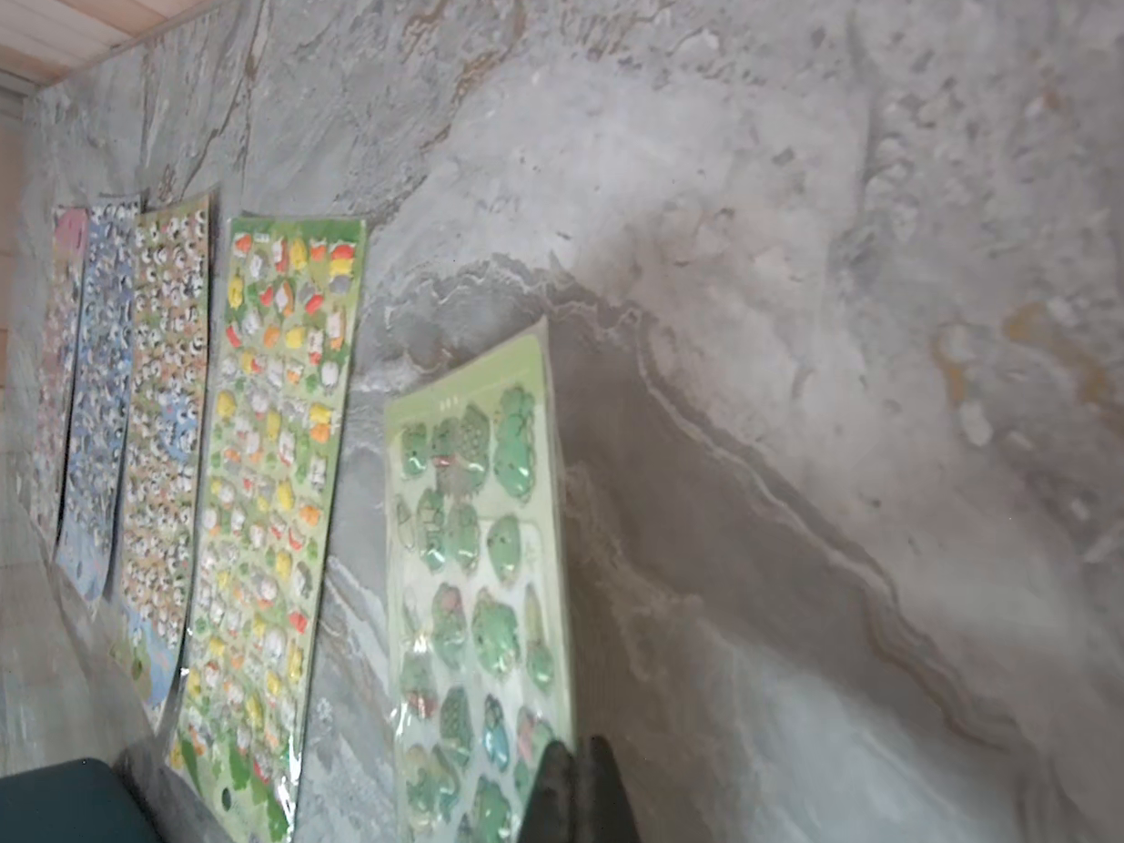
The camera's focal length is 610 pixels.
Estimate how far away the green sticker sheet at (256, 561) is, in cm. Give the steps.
Real size ≈ 23.0 cm
Edges: (224, 825), (298, 220)
Size in the image = √((298 − 224)² + (825 − 220)²) = 610 px
Distance from the camera = focal length × real size / size in the image = 610 × 23.0 / 610 = 23.0 cm
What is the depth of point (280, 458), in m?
0.227
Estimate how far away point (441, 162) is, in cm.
17.3
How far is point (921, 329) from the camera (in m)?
0.095
